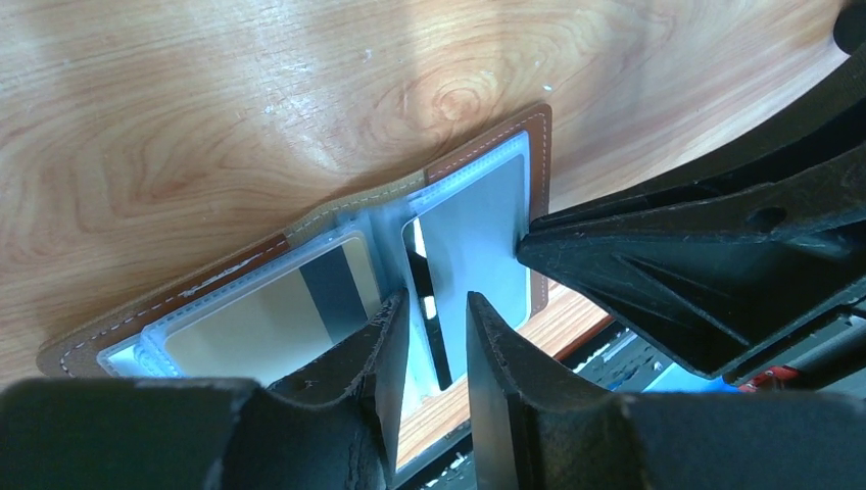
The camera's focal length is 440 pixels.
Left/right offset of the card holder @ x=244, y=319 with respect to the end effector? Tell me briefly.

That's 5.2 centimetres to the left.

